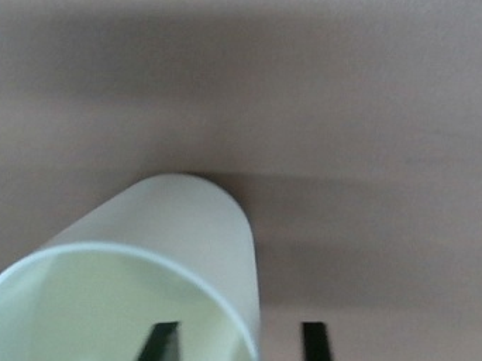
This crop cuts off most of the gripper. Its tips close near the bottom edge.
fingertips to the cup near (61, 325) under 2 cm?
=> nope
